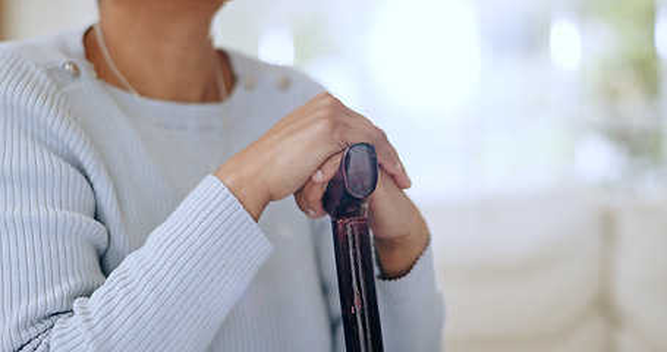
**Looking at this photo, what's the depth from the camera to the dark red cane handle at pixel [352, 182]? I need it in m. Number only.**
0.804

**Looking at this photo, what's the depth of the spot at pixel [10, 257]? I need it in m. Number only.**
0.872

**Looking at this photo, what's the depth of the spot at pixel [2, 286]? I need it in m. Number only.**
0.867

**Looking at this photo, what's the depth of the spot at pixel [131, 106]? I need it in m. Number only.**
1.095

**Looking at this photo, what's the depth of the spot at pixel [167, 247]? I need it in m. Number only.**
0.871

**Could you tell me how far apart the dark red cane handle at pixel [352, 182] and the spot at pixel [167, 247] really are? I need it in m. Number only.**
0.186

